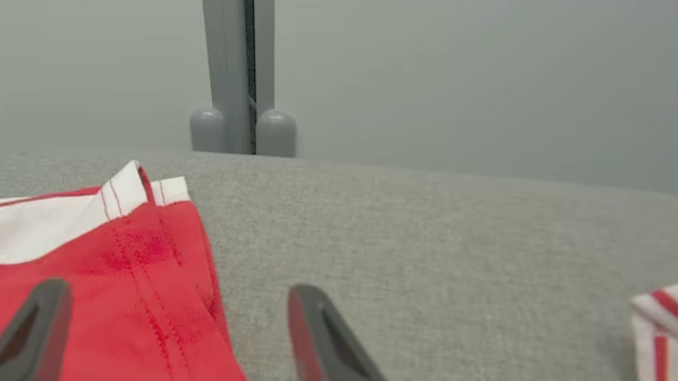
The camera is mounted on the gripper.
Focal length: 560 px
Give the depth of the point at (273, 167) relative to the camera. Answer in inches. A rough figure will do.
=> 12 in
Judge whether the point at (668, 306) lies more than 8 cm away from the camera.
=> yep
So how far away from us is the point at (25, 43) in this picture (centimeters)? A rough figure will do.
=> 57 cm
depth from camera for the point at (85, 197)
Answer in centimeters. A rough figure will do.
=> 22 cm
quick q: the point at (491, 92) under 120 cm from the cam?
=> yep
